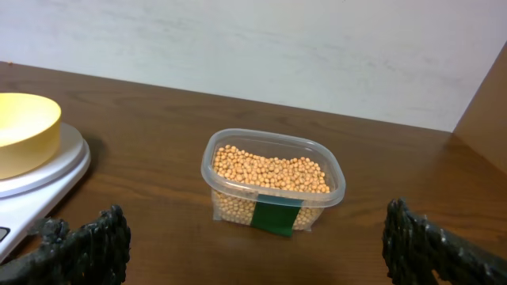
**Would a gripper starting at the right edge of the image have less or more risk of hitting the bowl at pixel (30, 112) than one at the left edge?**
Less.

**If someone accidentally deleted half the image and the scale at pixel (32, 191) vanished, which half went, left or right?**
Left.

